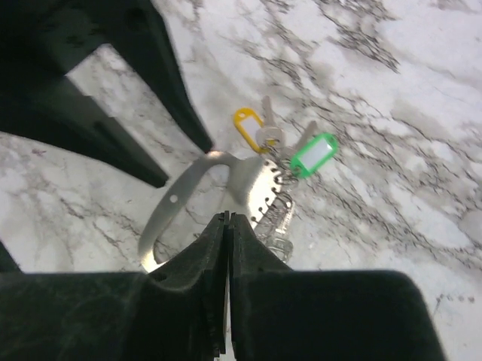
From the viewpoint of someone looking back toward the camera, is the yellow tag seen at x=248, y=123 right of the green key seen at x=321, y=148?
Yes.
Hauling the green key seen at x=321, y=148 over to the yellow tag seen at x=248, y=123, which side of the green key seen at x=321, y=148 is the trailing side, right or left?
Right.
